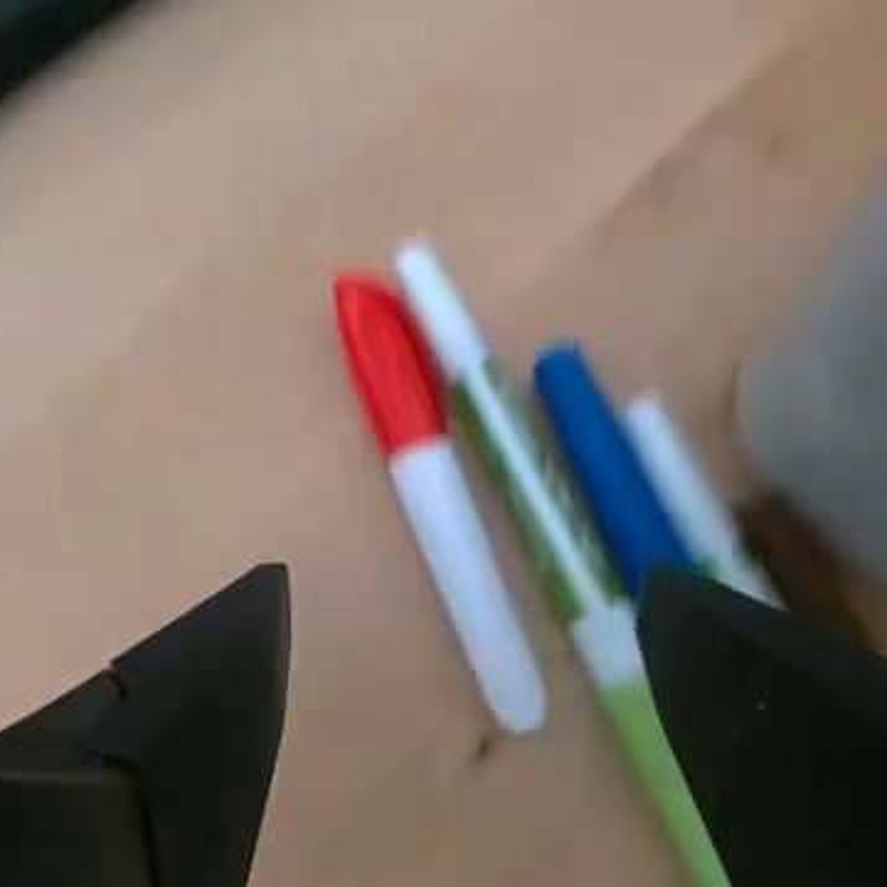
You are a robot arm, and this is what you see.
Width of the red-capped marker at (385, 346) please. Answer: 12 millimeters
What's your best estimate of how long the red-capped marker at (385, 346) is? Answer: 88 millimeters
